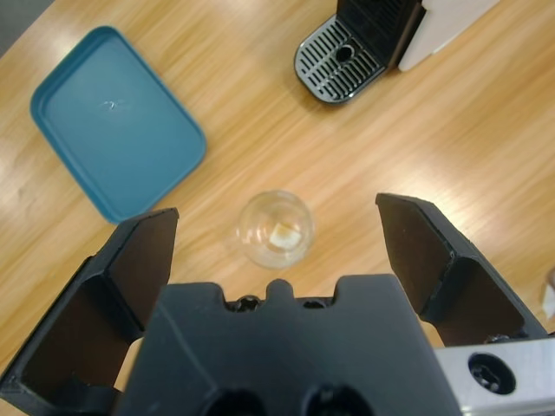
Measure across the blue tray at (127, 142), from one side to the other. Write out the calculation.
True size ~ 16.8 cm
Edge pixels: (66, 164), (163, 85)
Size in pixels = sqrt((163 - 66)**2 + (164 - 85)**2) = 125 px
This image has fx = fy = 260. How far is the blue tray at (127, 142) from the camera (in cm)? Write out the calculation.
Depth = focal length * true size / size in pixels = 260 * 16.8 / 125 = 34.9 cm
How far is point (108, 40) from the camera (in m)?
0.333
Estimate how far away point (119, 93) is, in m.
0.332
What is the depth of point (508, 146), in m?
0.280
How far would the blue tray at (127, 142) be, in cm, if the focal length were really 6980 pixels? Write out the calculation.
Depth = focal length * true size / size in pixels = 6980 * 16.8 / 125 = 938.1 cm
